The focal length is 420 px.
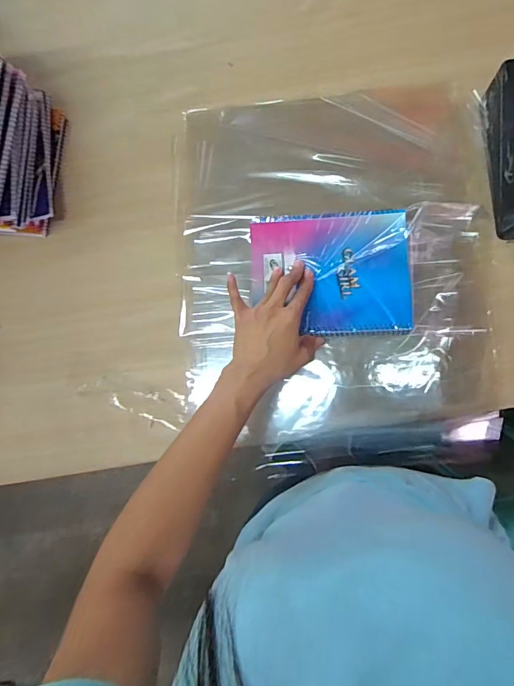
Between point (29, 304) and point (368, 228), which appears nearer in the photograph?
point (368, 228)

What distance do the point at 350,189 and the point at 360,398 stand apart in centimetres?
30.7

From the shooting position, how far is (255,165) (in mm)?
628

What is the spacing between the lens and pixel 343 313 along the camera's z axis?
20.66 inches

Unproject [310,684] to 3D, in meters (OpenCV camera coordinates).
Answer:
(0.025, 0.153, 0.203)

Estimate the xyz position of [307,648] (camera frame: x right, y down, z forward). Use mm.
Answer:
(25, 146, 215)

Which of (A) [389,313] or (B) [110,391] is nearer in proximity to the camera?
(A) [389,313]

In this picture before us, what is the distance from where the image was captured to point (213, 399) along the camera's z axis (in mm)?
450

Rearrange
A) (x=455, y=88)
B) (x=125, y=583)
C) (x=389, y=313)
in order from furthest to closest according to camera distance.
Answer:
(x=455, y=88)
(x=389, y=313)
(x=125, y=583)

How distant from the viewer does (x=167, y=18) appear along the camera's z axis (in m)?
0.652

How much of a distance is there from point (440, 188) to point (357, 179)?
0.119 m

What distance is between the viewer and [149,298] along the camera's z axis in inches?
26.32

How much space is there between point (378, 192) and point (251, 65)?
0.933 feet

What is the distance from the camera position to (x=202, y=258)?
629mm

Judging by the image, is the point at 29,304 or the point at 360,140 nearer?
the point at 360,140

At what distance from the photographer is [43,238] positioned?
0.683m

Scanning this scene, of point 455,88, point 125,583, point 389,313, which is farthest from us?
point 455,88

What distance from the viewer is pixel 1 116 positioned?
0.551 m

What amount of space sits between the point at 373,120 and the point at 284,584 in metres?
0.602

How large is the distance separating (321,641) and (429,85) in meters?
0.677

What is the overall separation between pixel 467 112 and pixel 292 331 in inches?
16.35

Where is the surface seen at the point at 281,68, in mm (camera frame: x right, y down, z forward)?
(38, -423, 616)

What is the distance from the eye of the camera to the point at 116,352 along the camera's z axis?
660mm
